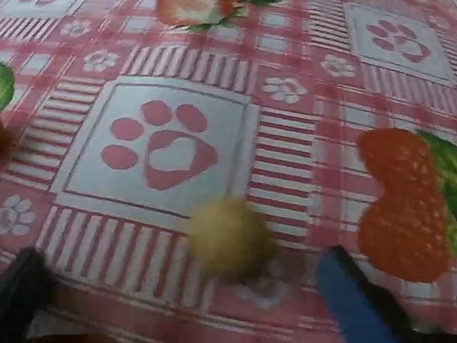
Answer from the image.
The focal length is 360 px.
**Before the grasp: does the pale yellow round fruit at pixel (230, 243) fit within a 5 centimetres grip aperture? Return a boolean.**
True

